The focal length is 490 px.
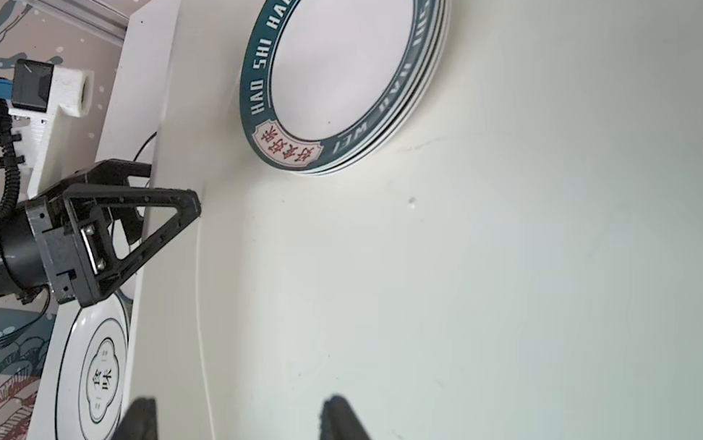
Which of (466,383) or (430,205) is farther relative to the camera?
(430,205)

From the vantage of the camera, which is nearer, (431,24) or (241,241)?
(431,24)

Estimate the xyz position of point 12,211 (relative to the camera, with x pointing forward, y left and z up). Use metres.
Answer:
(0.280, 0.219, 0.002)

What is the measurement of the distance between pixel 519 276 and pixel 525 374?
1.56 inches

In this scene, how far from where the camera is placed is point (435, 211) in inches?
11.49

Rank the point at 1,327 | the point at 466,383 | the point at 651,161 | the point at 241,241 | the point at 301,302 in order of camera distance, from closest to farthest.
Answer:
1. the point at 651,161
2. the point at 466,383
3. the point at 301,302
4. the point at 241,241
5. the point at 1,327

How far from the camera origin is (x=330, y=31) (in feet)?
1.146

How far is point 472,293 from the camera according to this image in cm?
27.0

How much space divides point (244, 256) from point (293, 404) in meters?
0.106

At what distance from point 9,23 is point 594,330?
2.619 feet

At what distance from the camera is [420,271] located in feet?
0.954

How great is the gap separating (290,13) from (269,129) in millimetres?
93

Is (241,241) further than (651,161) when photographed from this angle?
Yes

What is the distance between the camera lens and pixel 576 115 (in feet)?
0.841

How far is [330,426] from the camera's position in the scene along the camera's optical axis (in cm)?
9.4

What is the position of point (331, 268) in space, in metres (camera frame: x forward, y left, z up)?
(0.332, 0.016, -0.028)

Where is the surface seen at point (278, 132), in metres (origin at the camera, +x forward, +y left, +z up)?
(0.357, 0.055, 0.061)

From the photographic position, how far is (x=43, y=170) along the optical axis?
27.9 cm

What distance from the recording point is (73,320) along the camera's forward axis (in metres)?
0.578

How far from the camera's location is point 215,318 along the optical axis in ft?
1.171

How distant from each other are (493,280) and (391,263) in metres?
0.059

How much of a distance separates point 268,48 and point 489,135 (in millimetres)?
190

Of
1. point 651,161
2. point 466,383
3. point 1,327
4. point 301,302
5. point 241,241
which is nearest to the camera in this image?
point 651,161
